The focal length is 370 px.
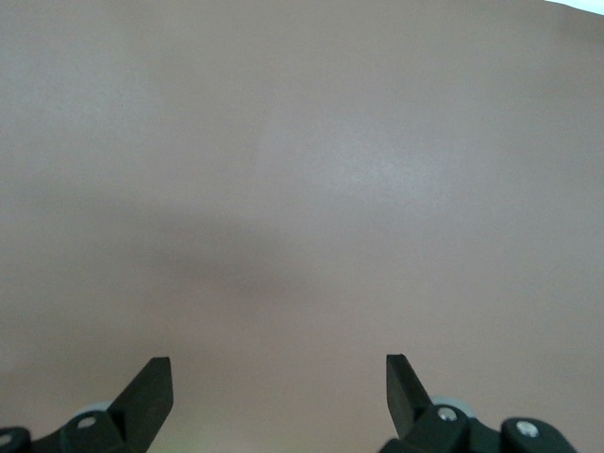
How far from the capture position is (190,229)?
639 millimetres

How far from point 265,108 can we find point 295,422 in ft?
1.86

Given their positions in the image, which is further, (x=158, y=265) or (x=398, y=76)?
(x=158, y=265)

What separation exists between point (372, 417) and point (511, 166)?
1.671 ft

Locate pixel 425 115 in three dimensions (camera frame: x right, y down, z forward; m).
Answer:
(0.203, -0.189, 0.612)

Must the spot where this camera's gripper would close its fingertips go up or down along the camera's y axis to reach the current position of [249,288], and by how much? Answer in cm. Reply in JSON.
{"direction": "down", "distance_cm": 4.7}

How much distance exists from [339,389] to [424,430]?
0.61 meters

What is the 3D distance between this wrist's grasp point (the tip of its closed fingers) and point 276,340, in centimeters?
51.3

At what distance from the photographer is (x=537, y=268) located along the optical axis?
0.63m

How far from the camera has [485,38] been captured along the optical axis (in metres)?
0.60

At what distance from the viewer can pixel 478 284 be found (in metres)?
0.64

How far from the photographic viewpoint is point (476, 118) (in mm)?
611

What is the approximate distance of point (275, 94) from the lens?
614 mm

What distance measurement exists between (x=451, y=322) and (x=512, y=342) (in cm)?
11.7

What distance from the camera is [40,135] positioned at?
2.064 ft

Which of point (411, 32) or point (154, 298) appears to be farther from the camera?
point (154, 298)

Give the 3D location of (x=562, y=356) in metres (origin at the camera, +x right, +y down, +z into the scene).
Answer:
(0.462, 0.229, 0.646)

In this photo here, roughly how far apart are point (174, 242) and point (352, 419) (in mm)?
457

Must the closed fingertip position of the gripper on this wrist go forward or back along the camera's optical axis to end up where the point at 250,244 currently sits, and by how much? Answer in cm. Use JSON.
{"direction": "forward", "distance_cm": 47.5}

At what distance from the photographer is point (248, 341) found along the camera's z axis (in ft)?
2.15

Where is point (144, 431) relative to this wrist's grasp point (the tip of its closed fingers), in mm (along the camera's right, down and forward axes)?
(-44, 11, -39)

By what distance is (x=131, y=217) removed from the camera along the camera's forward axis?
639mm

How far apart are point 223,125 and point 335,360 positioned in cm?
46.0

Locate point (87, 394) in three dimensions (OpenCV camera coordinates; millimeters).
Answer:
(-403, 311, 672)

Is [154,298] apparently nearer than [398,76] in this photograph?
No
